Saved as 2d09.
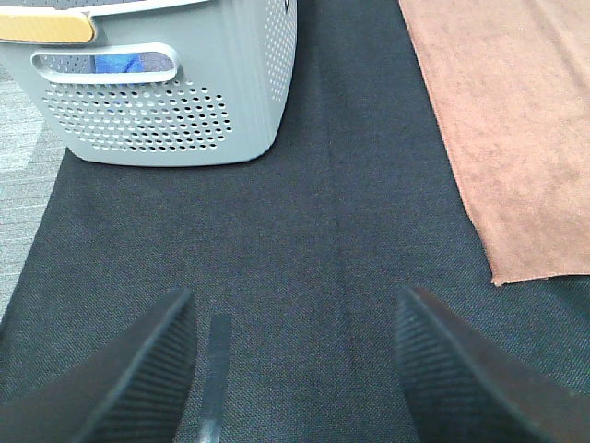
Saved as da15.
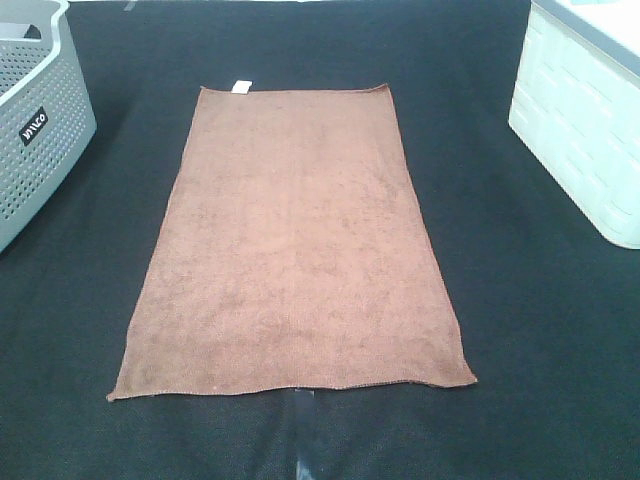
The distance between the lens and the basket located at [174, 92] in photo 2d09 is 379mm.
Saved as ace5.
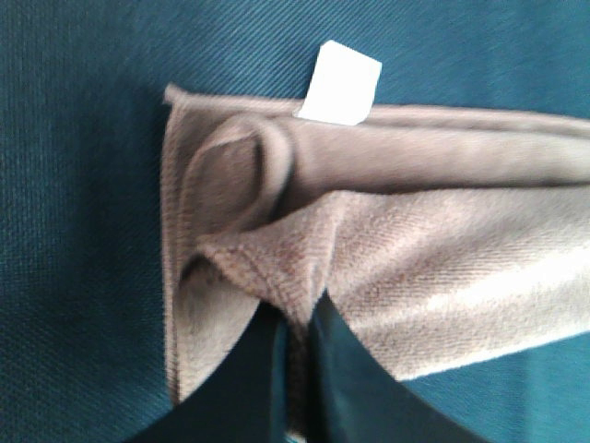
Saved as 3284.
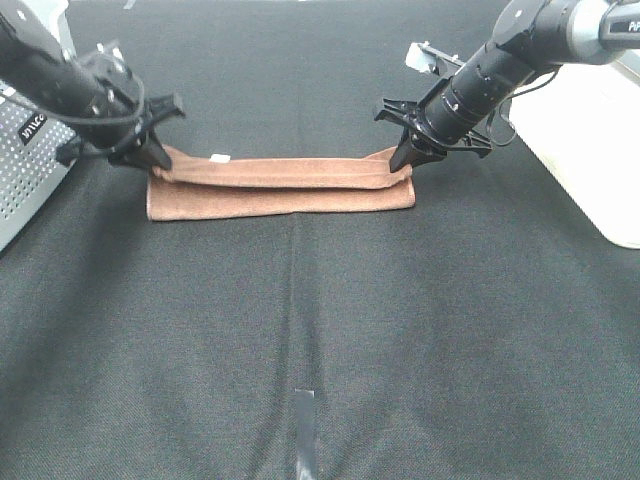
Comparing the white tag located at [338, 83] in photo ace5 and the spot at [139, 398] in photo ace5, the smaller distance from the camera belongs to the spot at [139, 398] in photo ace5.
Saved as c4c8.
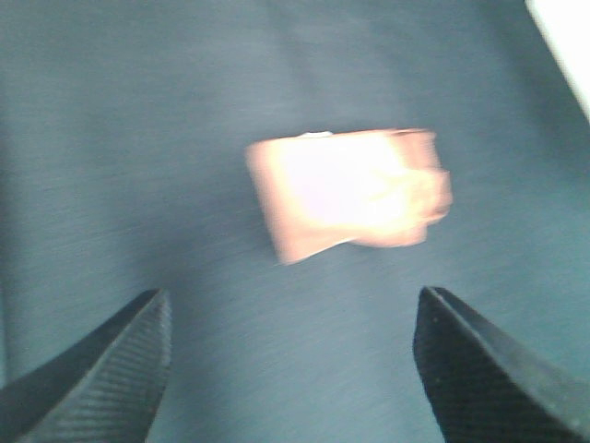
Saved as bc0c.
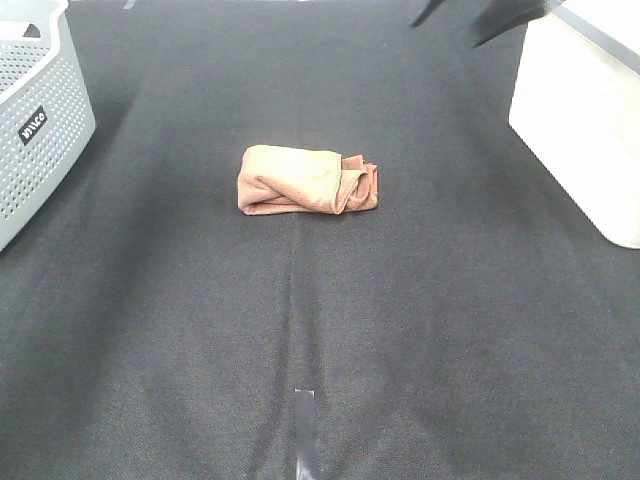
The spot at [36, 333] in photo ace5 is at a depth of 137mm.
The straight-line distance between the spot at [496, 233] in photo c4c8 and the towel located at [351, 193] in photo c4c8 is 166mm.
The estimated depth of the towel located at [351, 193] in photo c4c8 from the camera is 455mm.
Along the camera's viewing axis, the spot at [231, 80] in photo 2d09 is 374mm out.
